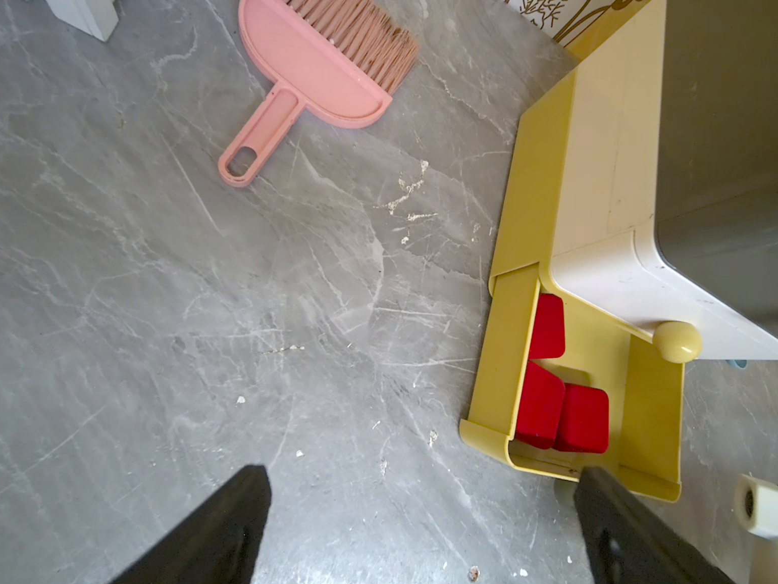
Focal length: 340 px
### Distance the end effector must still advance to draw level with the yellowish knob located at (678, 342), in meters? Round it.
0.13 m

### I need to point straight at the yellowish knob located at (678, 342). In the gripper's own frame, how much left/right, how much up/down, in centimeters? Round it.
right by 18 cm and down by 5 cm

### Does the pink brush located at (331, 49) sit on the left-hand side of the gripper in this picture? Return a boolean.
true

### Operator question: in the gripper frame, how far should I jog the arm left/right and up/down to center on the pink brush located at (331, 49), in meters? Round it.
left by 0.07 m and up by 0.13 m

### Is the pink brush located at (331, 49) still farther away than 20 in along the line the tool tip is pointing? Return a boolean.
false

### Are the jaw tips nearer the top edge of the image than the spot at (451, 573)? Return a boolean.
true

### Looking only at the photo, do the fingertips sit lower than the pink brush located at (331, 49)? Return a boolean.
true

